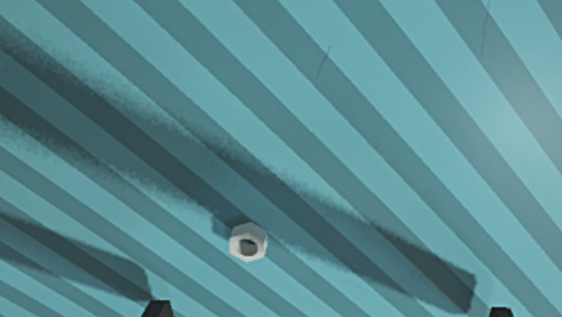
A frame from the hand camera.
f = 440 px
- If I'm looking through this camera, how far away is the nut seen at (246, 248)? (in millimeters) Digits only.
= 130
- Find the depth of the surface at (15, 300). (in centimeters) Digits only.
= 15.9
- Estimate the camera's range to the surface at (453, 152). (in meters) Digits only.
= 0.106
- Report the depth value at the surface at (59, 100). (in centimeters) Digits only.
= 11.7
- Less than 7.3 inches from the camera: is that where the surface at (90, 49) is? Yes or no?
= yes
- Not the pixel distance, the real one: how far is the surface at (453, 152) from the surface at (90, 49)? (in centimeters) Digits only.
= 8.9
